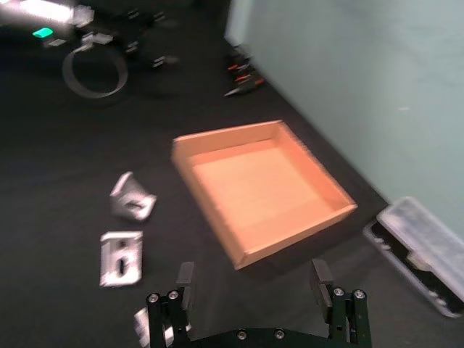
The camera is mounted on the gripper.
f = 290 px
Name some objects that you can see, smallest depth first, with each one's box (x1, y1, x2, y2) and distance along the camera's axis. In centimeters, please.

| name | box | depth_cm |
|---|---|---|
| silver metal bracket | [100, 231, 143, 286] | 30.8 |
| silver metal bracket | [110, 172, 157, 222] | 35.9 |
| clear plastic case | [378, 197, 464, 301] | 40.0 |
| silver metal bracket | [74, 32, 114, 52] | 40.1 |
| orange cardboard box | [173, 121, 357, 269] | 44.3 |

